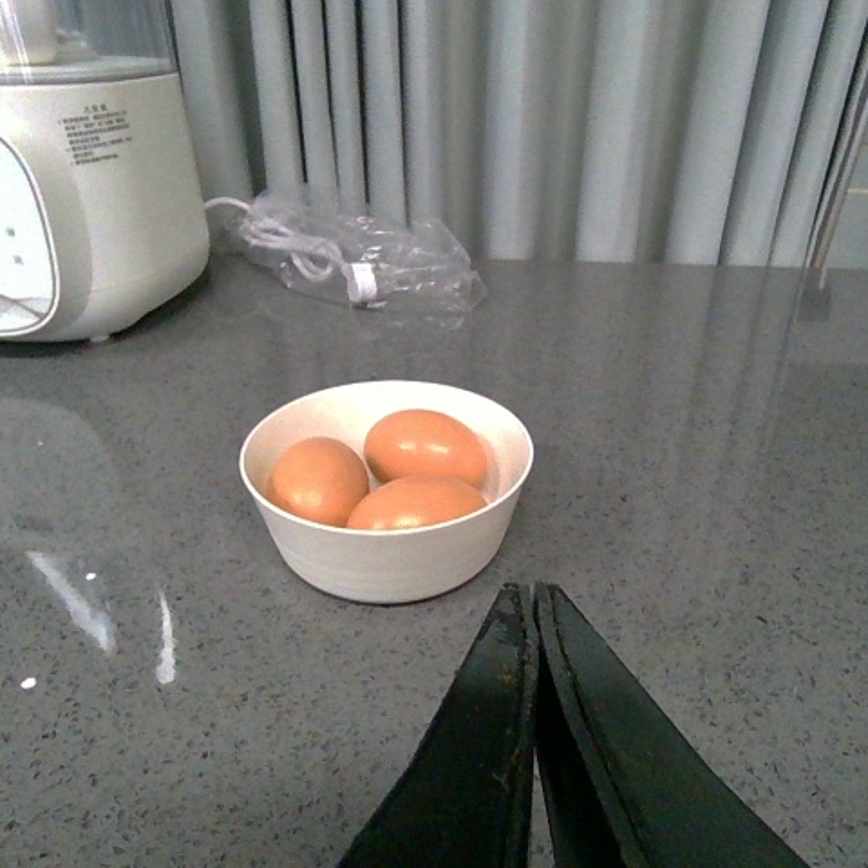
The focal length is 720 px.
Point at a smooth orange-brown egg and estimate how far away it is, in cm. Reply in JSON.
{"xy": [411, 442], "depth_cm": 31.9}
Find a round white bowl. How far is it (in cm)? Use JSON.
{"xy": [424, 561], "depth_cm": 26.0}
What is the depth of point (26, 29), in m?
0.41
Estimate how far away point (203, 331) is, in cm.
53.3
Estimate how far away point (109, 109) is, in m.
0.44
